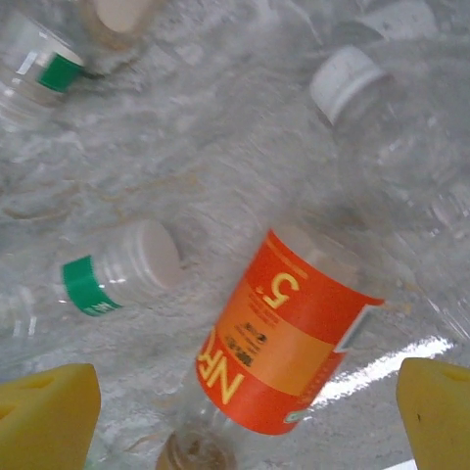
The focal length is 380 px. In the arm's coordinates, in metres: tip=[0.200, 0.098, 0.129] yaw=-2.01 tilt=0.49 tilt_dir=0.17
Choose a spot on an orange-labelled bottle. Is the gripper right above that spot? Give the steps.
Orange-labelled bottle: at (281, 333)
Going straight down, the gripper lands at: (288, 321)
Offset right in the picture ≈ -0.003 m
Offset up in the picture ≈ -0.006 m
Picture right, in the arm's axes = (cos(yaw), sin(yaw)) = (cos(-2.01), sin(-2.01)) = (-0.425, -0.905)
Picture up, in the arm's axes = (-sin(yaw), cos(yaw)) = (0.905, -0.425)
Move = offset right * picture right + offset up * picture up = -0.003 * (-0.425, -0.905) + (-0.006) * (0.905, -0.425) = (-0.004, 0.005) m
Target = tip + move = (0.200, 0.098) + (-0.004, 0.005) = (0.196, 0.103) m
Distance to move = sqrt((-0.004)^2 + 0.005^2) = 0.006 m
Lined up (within 0.02 m)? 0.006 < 0.02, so yes
